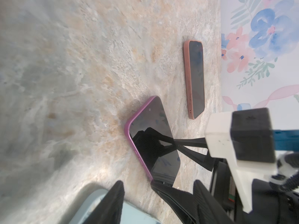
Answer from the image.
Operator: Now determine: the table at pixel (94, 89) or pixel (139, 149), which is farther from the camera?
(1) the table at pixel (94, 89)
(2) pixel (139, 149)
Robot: (2) pixel (139, 149)
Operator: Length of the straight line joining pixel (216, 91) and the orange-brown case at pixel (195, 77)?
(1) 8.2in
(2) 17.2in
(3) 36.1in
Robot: (1) 8.2in
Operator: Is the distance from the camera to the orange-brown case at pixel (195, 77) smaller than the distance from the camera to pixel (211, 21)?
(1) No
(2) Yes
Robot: (2) Yes
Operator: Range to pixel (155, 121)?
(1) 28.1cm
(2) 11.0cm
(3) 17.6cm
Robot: (3) 17.6cm
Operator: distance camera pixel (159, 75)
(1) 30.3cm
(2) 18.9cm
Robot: (2) 18.9cm
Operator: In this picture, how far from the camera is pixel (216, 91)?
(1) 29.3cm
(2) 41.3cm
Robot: (2) 41.3cm
